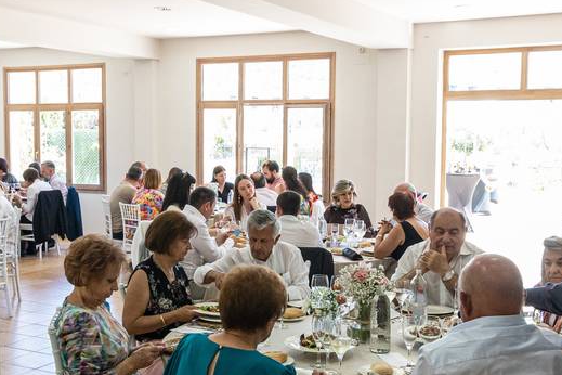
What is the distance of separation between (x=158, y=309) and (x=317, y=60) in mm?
7386

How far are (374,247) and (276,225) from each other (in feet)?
5.72

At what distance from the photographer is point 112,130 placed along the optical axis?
38.5 ft

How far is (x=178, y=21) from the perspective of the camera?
31.2 ft

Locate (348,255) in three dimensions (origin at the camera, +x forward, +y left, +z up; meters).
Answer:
(5.55, -0.51, -0.51)

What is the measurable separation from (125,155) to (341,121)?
144 inches

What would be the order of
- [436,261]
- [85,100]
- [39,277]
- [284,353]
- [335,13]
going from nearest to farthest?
[284,353] < [436,261] < [335,13] < [39,277] < [85,100]

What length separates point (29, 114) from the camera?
41.0 ft

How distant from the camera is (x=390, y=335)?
3.08 metres

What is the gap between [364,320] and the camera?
9.87 feet

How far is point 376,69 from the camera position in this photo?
9681mm

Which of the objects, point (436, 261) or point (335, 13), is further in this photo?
point (335, 13)

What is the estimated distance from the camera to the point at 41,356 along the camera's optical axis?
18.1ft

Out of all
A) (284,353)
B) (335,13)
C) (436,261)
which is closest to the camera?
(284,353)

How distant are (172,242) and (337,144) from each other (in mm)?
6919

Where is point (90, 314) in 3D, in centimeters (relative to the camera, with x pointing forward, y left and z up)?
(270, 71, -48)

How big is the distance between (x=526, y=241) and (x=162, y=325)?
23.6 ft

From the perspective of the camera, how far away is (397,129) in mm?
9497

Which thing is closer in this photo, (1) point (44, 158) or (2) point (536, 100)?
(2) point (536, 100)

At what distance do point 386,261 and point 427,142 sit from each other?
451 centimetres

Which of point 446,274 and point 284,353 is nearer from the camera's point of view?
point 284,353

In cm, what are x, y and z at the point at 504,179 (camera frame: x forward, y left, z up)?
(954, -289, 10)

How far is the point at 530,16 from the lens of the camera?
8.74 m
